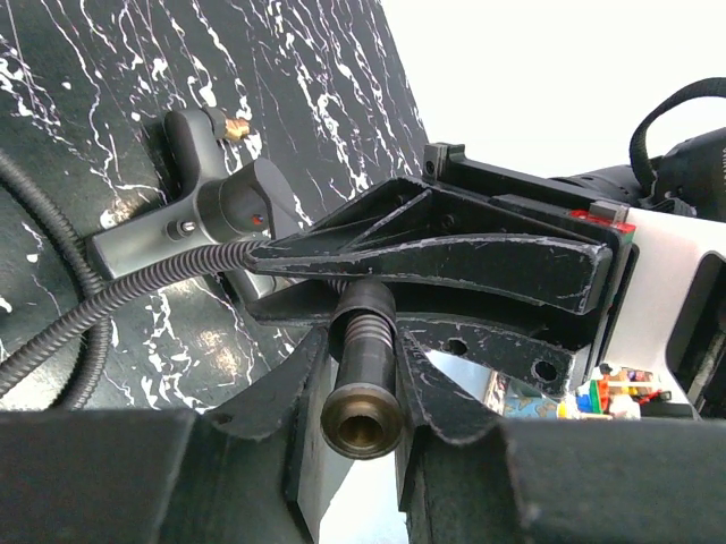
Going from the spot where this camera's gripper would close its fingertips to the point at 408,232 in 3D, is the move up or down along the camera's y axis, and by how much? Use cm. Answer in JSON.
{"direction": "up", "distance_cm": 3.7}

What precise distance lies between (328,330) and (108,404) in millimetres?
255

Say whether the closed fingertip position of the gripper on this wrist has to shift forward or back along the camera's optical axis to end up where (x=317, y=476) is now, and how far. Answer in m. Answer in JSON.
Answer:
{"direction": "back", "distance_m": 0.057}

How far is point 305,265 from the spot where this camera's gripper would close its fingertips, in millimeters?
33

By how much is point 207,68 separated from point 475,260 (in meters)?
0.370

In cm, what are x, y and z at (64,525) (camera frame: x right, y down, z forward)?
(-1.9, 1.6, 2.8)

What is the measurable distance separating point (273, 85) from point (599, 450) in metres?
0.511

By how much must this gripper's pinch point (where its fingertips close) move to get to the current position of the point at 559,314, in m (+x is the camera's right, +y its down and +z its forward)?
(0.070, -0.006, 0.005)

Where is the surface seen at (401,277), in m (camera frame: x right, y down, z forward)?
(0.013, 0.000, 0.158)

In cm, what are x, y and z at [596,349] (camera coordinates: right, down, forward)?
(8.0, 2.5, 15.2)

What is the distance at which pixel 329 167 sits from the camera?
0.544 metres

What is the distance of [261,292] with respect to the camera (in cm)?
39.3

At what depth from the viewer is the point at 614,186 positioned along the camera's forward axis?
0.203 meters

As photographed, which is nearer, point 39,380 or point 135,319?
point 39,380

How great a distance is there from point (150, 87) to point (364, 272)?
0.309 meters

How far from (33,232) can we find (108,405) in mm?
127

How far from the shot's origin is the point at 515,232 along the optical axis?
157 millimetres

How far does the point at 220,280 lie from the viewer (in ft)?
1.305

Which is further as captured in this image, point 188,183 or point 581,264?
point 188,183

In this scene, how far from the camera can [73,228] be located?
11.55 inches

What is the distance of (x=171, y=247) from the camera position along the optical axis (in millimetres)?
325

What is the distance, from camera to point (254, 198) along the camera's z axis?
12.74 inches

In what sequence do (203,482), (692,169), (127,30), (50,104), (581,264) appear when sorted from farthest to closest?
1. (127,30)
2. (50,104)
3. (692,169)
4. (581,264)
5. (203,482)

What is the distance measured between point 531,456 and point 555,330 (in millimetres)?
135

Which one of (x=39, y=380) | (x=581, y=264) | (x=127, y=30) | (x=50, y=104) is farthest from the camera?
(x=127, y=30)

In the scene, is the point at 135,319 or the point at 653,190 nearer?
the point at 653,190

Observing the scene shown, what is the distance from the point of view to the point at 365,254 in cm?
15.8
